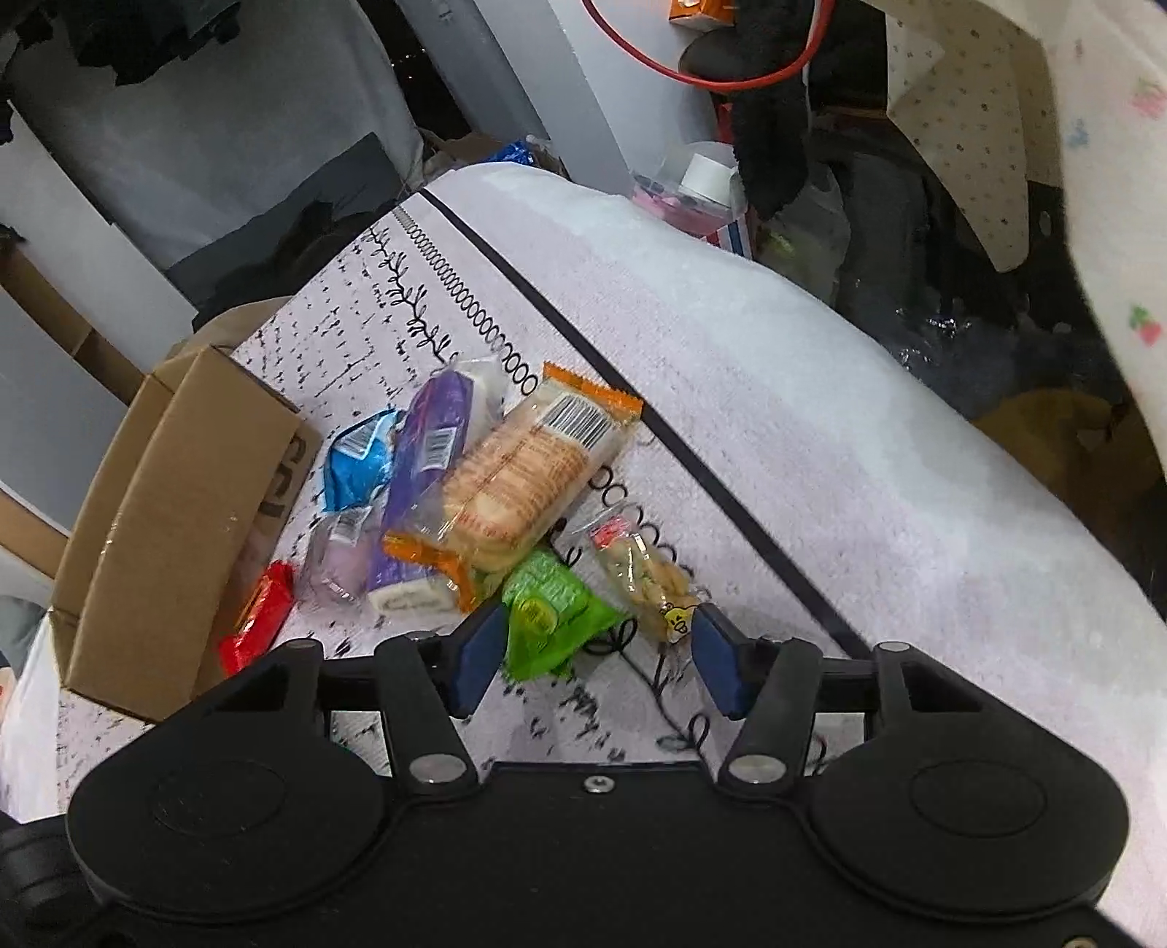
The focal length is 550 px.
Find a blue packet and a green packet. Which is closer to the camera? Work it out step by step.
Blue packet: pixel (358, 465), depth ≈ 24.5 cm
Green packet: pixel (556, 613), depth ≈ 17.2 cm
Compare the depths: 17.2 < 24.5
Closer to the camera: green packet
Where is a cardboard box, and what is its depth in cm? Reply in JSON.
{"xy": [204, 469], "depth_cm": 22.6}
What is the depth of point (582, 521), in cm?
20.6
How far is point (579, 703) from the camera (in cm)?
17.3
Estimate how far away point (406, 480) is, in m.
0.221
